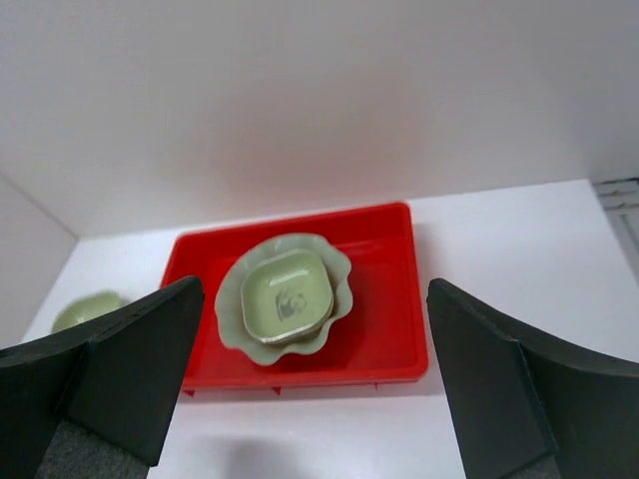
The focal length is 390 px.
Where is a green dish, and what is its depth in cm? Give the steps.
Location: (287, 293)
Endpoints: (242, 314), (329, 280)
Size in the image = √((329 - 242)² + (314 - 280)²) = 93 px
True size ≈ 14.6 cm
Depth = focal length × true size / size in the image = 390 × 14.6 / 93 = 61.2 cm
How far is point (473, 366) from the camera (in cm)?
10.1
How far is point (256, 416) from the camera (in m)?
0.568
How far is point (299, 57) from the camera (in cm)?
54.3
